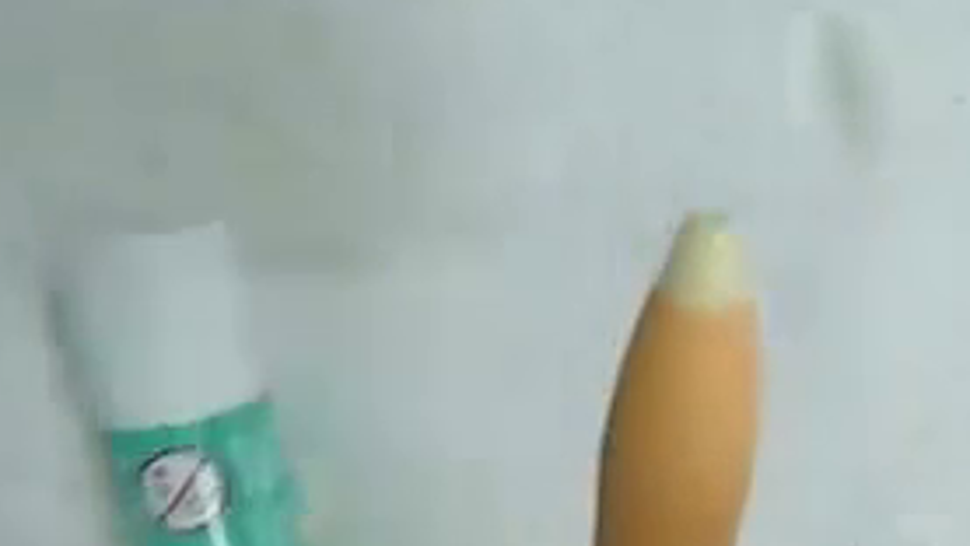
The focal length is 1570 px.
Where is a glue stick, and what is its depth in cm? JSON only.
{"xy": [155, 299], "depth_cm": 18.8}
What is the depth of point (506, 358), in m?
0.189
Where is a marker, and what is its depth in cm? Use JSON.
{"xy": [684, 404], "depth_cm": 12.8}
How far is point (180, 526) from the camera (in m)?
0.182
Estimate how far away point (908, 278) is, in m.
0.184
